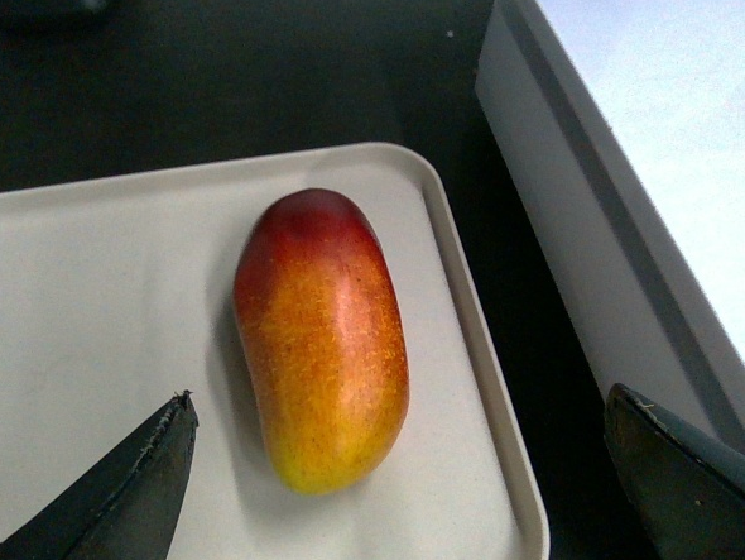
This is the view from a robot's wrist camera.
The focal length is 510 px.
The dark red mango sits 7 centimetres from the gripper's fingertips.
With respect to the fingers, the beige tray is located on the left.
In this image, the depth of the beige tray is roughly 23 centimetres.
